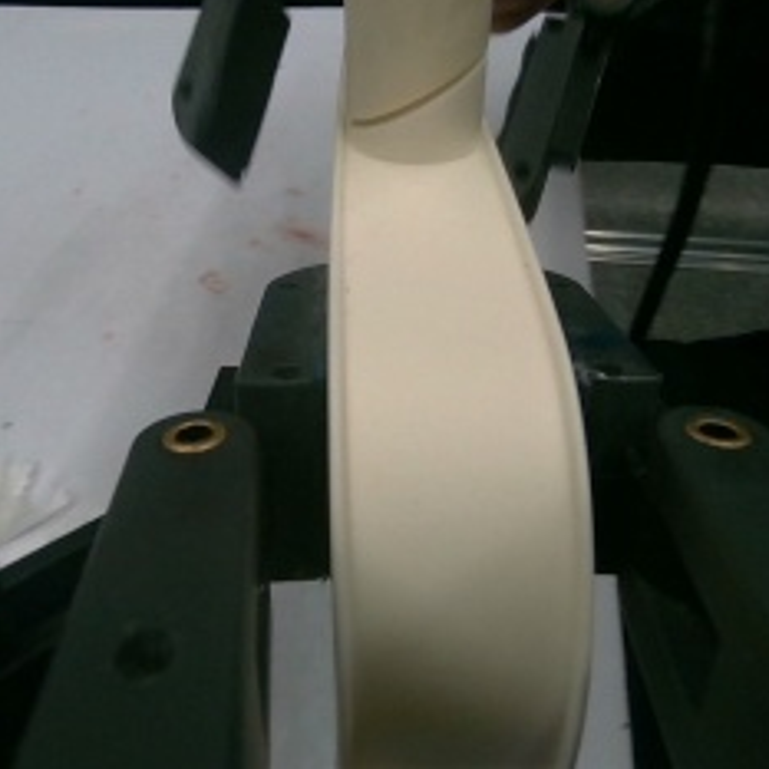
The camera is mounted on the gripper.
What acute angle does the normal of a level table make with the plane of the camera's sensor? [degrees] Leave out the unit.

51

